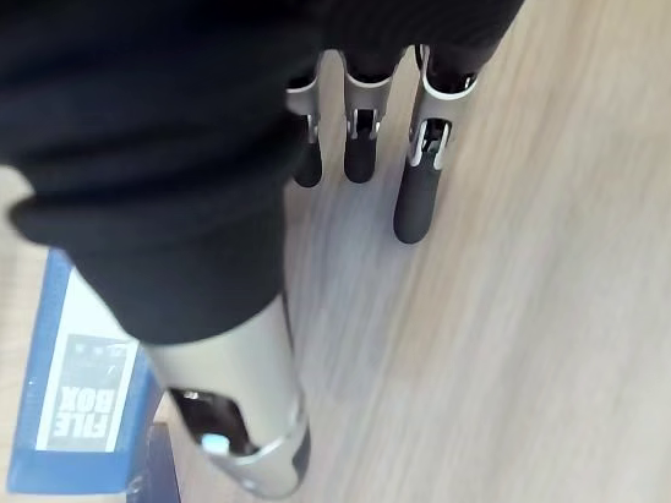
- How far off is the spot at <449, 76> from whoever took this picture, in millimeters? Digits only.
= 98
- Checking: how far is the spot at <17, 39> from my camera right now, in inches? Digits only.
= 1.4
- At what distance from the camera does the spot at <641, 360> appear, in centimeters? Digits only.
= 10.1
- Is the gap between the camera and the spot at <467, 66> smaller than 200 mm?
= yep
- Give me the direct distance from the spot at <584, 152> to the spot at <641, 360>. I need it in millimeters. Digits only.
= 60
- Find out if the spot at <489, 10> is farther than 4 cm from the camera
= yep
